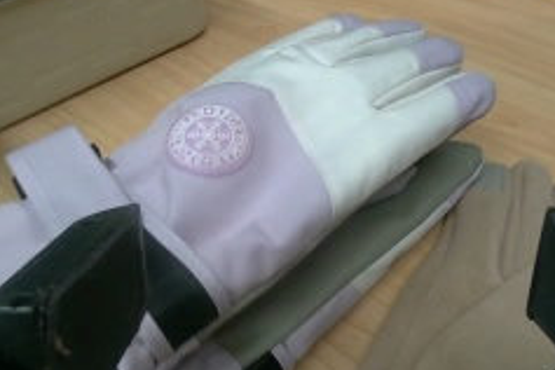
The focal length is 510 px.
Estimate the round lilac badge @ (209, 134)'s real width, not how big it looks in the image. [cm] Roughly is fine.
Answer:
3 cm
